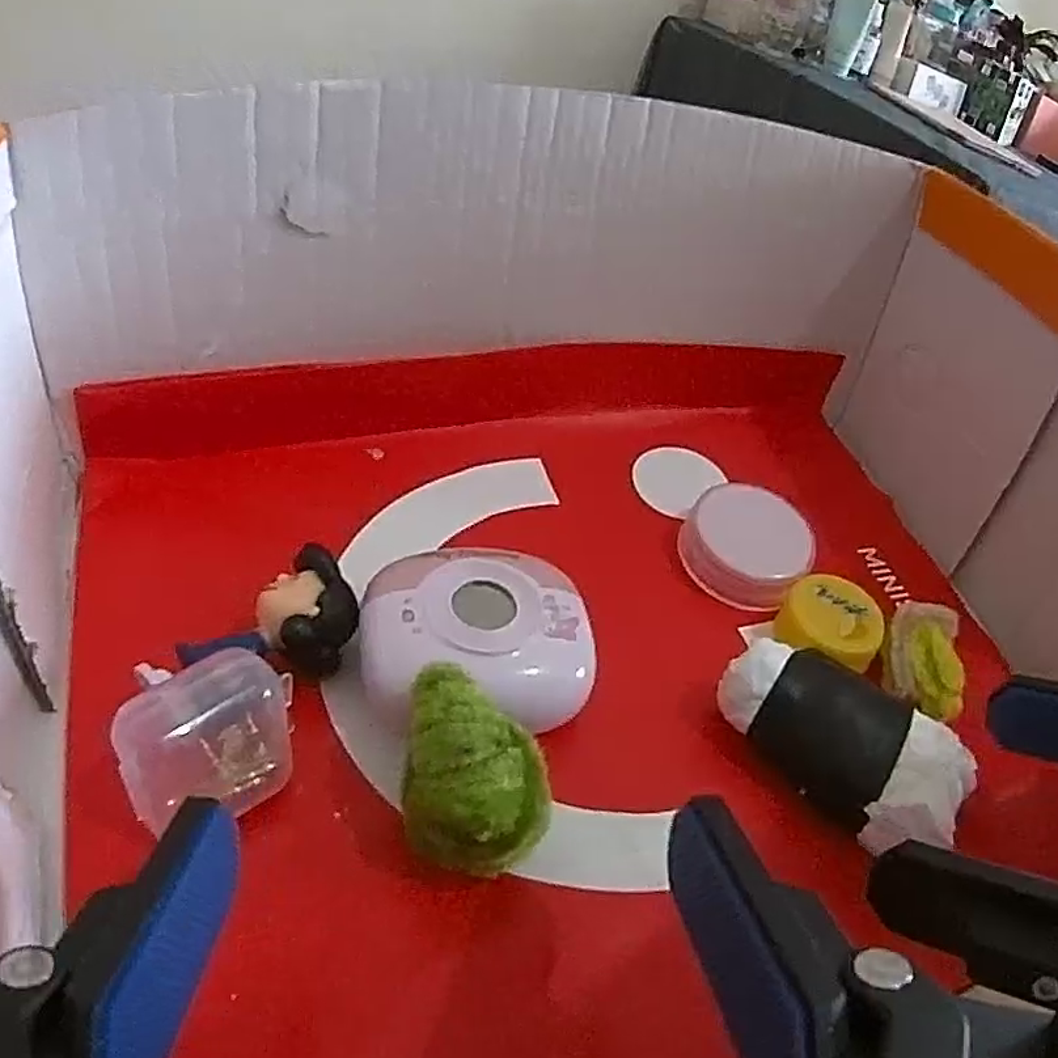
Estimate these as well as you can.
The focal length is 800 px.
(1) camera to the green yarn ball at [475, 796] distance pls
Round it. Spell it out.
Solution: Fourteen centimetres
(2) From the camera, how far is the cardboard box at [1021, 413]? Round it. Spell it out.
Solution: Nineteen centimetres
(3) how far away is the figurine at [308, 613] from the camera in this shot
Round it. Spell it out.
Solution: Seventeen centimetres
